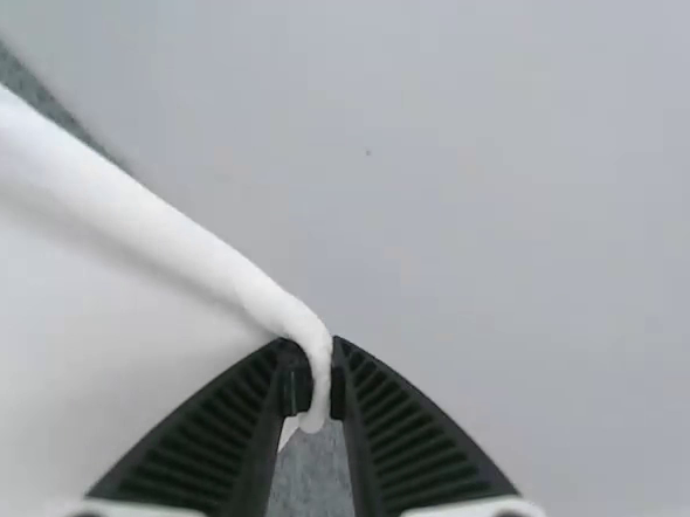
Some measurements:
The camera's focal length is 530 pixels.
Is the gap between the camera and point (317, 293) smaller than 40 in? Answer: Yes
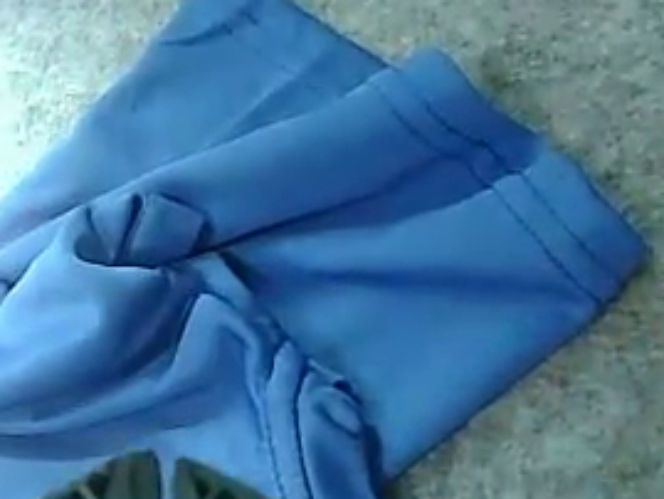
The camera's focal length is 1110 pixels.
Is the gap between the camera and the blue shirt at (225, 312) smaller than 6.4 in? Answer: No
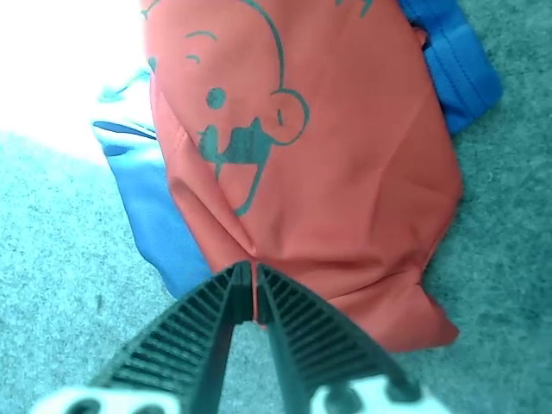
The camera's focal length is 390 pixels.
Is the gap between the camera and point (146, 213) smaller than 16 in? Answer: Yes
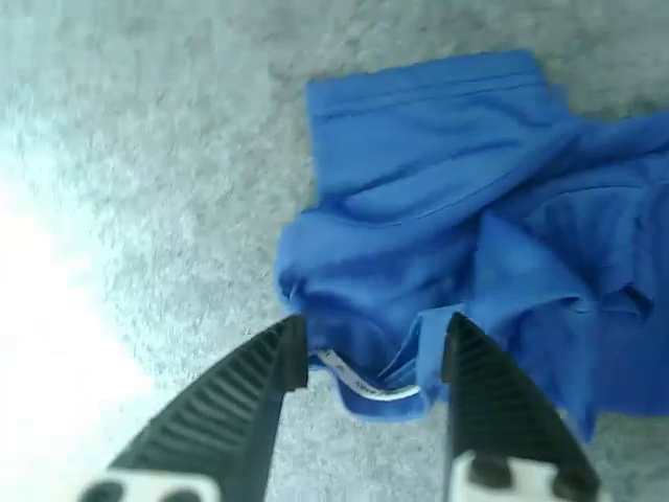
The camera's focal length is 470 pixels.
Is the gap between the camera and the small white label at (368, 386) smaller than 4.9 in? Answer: No
